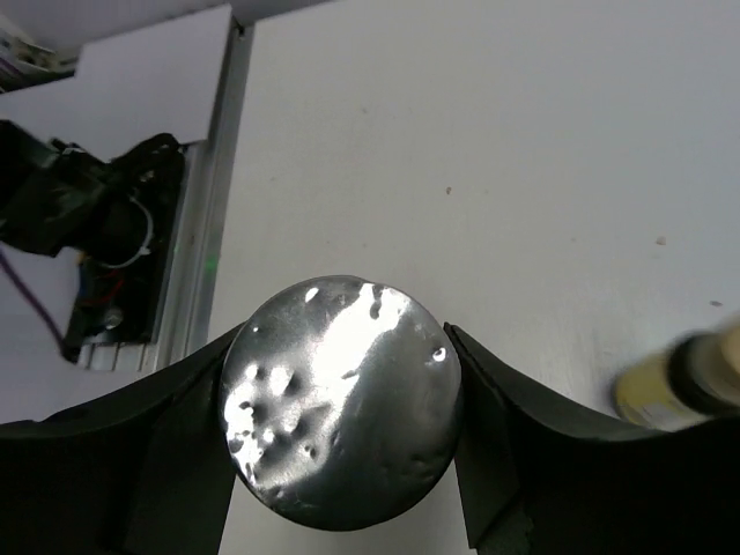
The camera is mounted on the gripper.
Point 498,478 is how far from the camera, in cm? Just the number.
8.8
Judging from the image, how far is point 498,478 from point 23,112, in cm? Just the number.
73.7
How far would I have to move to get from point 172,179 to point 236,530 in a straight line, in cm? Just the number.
32.6
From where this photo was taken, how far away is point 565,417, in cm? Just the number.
7.6
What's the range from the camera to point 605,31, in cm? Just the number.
37.1
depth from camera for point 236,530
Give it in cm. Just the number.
32.5
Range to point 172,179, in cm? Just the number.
45.1
